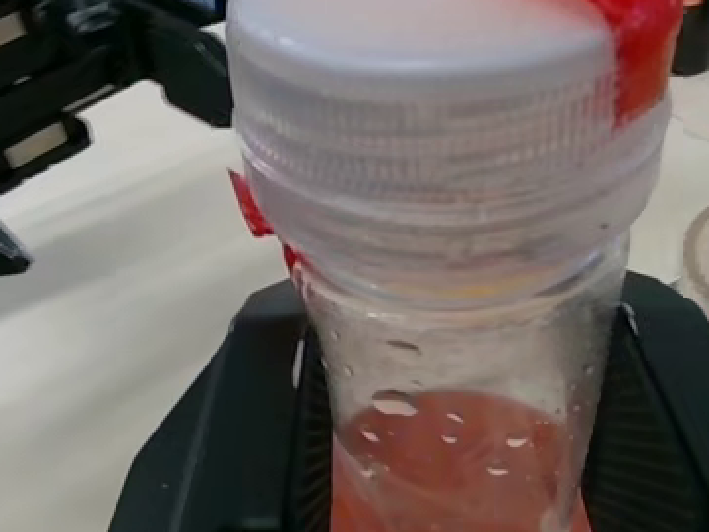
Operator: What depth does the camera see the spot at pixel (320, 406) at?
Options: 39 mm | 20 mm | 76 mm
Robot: 76 mm
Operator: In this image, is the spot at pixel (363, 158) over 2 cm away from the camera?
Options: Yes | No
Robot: Yes
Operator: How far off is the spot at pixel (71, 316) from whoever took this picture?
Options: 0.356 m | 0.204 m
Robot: 0.356 m
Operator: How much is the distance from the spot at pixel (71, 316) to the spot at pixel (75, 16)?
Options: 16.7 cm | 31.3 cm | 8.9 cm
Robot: 16.7 cm
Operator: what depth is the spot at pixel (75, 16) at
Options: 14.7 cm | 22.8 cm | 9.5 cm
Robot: 22.8 cm
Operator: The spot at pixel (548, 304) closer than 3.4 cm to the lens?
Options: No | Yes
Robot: No
